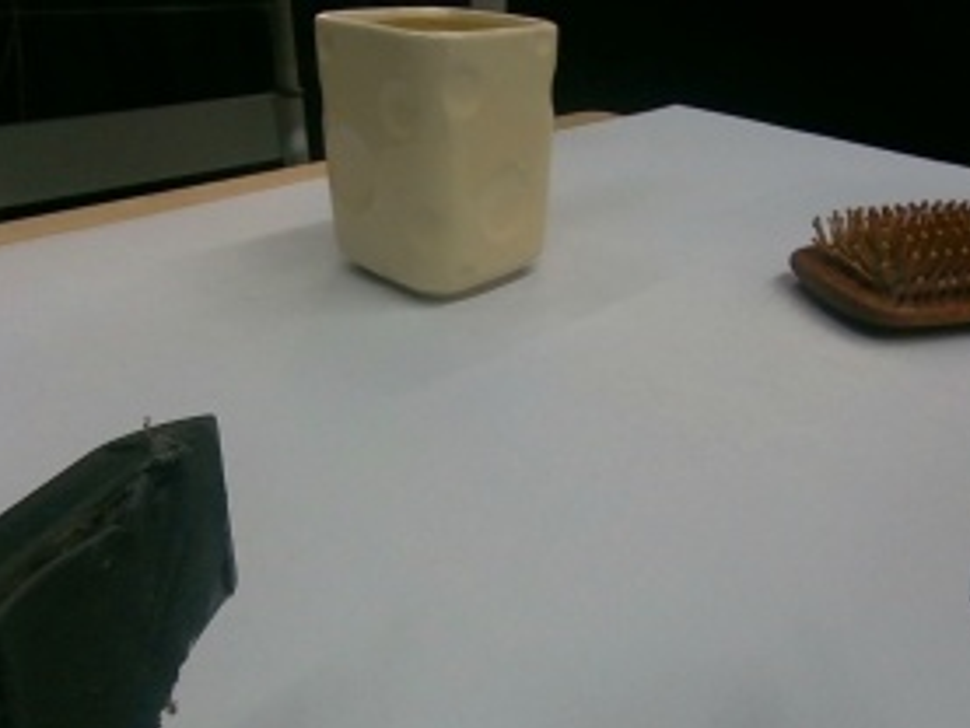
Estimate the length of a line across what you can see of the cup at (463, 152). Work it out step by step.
Actual size ≈ 9.9 cm
Opposite edges: (327, 152), (551, 152)
Apparent size = 551 − 327 = 224 px
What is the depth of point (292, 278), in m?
0.358
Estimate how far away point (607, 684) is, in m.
0.176
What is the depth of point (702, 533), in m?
0.222
